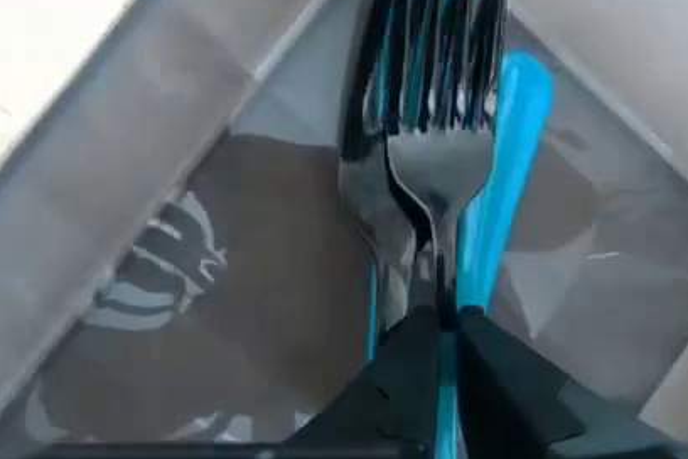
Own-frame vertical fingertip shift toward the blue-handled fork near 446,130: Up.
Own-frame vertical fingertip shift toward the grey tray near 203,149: Up.
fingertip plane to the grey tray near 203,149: 16 millimeters.
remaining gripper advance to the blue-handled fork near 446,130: 9 millimeters.
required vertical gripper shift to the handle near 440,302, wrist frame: Up 6 millimeters.
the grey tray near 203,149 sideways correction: Left 51 millimeters.
